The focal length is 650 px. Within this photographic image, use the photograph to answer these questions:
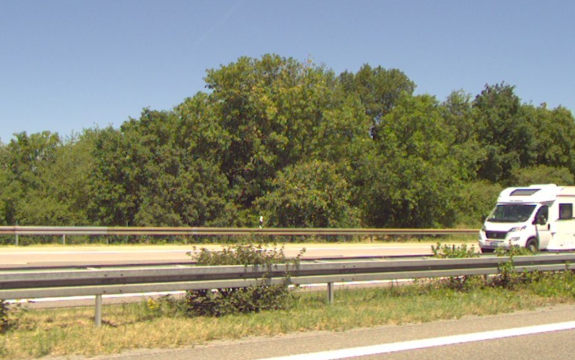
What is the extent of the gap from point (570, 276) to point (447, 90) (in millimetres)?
53481

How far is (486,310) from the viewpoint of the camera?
34.3 feet

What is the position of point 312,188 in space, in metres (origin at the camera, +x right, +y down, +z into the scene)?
(1.64, 0.55, 46.28)

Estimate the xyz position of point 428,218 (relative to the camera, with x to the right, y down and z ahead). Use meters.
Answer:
(9.70, 2.63, 47.63)

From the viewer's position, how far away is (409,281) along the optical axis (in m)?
12.5

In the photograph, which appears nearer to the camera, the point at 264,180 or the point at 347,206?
the point at 347,206

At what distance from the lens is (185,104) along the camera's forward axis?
53.5 metres

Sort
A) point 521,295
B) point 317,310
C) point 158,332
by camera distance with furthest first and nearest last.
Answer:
1. point 521,295
2. point 317,310
3. point 158,332

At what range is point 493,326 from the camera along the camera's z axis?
8.72 m

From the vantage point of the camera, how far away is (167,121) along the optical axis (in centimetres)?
6120

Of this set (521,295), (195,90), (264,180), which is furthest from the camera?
(195,90)

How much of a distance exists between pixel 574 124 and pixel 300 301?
6208 centimetres

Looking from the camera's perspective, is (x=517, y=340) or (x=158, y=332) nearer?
(x=158, y=332)

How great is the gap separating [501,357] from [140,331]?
383cm

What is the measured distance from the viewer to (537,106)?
66.3 m

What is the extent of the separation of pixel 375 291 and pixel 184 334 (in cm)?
441

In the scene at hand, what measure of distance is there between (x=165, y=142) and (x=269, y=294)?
2058 inches

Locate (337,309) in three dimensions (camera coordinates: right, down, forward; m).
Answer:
(0.67, 1.74, 9.21)

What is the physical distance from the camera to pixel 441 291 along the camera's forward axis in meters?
11.6

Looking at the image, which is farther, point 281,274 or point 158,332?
point 281,274

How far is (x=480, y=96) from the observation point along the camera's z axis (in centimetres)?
6478

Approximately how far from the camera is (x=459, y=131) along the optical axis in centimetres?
6194

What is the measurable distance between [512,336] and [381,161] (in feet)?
134
